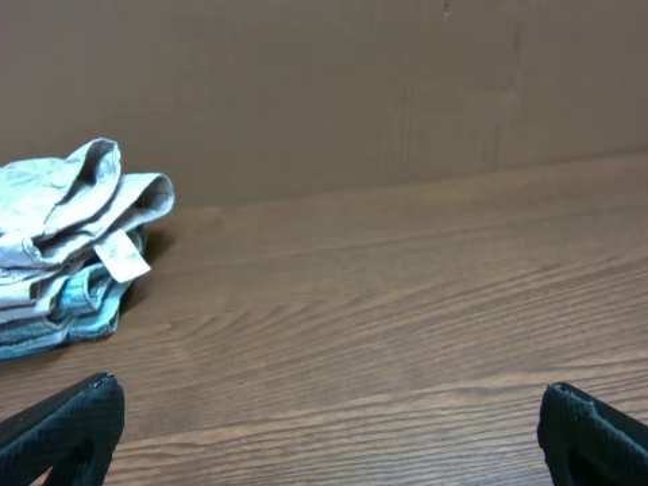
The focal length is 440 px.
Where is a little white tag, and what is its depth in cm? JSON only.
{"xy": [115, 250], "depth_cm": 39.9}
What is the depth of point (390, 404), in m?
0.30
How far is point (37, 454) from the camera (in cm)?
6.9
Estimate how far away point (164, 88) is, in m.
0.51
